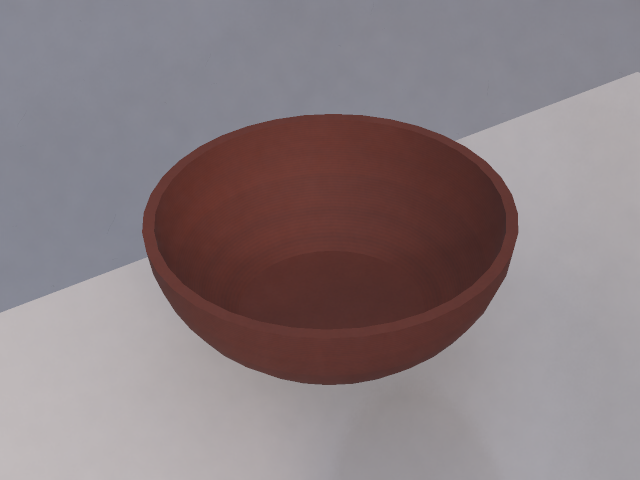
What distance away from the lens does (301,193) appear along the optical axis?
0.37m

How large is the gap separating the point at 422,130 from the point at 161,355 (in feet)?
0.31

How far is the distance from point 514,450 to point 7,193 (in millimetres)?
1383

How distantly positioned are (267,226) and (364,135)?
37mm

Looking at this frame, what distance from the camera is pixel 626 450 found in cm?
30.9

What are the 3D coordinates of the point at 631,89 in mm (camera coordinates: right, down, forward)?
(106, -51, 441)

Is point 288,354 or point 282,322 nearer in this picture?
point 288,354

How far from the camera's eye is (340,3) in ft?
6.59

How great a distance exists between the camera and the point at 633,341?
0.34 metres

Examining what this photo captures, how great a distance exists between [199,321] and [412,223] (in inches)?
3.28

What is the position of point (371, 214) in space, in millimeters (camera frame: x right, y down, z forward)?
(15, -7, 367)

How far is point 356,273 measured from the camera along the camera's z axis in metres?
0.36

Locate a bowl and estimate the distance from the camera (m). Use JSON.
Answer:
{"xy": [330, 245], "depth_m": 0.366}

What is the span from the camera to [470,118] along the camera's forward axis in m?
1.74

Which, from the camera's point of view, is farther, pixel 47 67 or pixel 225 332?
pixel 47 67

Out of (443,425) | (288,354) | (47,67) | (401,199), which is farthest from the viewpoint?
(47,67)

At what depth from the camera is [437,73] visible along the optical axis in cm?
183.5

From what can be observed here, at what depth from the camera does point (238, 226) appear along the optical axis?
0.36 metres
